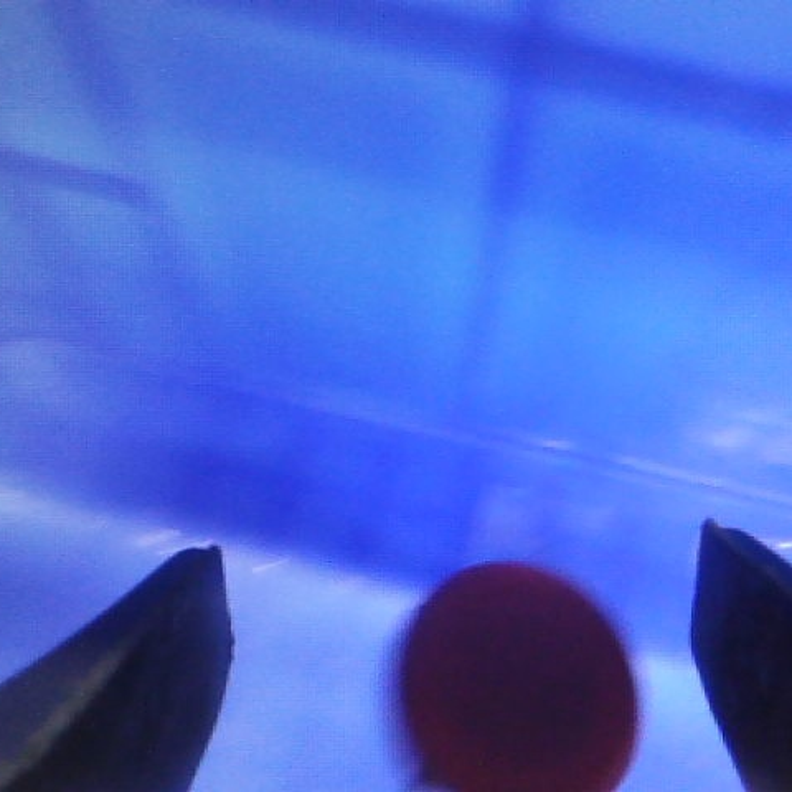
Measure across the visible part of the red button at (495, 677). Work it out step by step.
Real size ≈ 3.6 cm
Edge pixels: (398, 677), (634, 677)
Apparent size = 634 - 398 = 236 px
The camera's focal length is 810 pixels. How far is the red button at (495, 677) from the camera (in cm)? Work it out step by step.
Distance from the camera = focal length × real size / apparent size = 810 × 3.6 / 236 = 12.4 cm
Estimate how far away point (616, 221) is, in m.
0.133
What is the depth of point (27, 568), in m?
0.198
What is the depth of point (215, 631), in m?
0.109
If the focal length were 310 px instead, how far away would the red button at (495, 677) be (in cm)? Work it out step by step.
Distance from the camera = focal length × real size / apparent size = 310 × 3.6 / 236 = 4.7 cm
